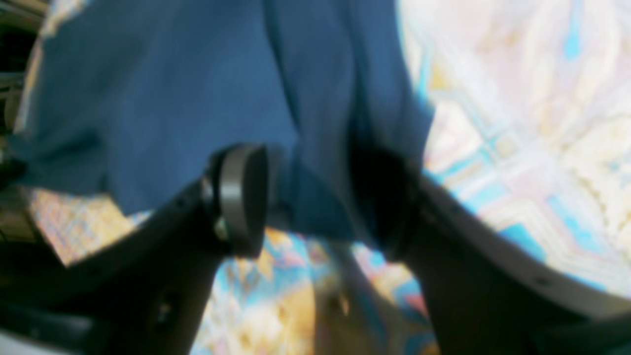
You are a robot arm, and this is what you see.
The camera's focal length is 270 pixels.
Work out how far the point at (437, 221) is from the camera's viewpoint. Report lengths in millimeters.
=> about 71 mm
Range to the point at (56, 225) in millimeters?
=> about 315 mm
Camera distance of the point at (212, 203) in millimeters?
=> about 82 mm
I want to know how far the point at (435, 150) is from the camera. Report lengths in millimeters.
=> about 104 mm
